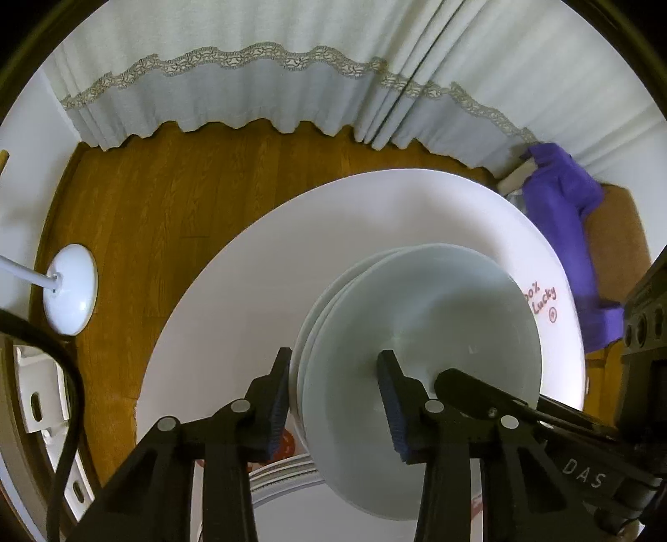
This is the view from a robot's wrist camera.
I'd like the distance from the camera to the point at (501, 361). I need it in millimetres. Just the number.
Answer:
121
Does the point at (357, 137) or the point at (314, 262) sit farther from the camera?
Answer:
point at (357, 137)
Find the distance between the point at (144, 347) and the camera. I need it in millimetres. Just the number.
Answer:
764
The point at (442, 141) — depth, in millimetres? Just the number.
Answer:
1077
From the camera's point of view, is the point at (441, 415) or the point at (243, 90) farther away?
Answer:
point at (243, 90)
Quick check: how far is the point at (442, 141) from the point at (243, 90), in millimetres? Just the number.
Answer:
968
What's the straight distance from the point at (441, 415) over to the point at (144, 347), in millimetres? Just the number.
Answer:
1024
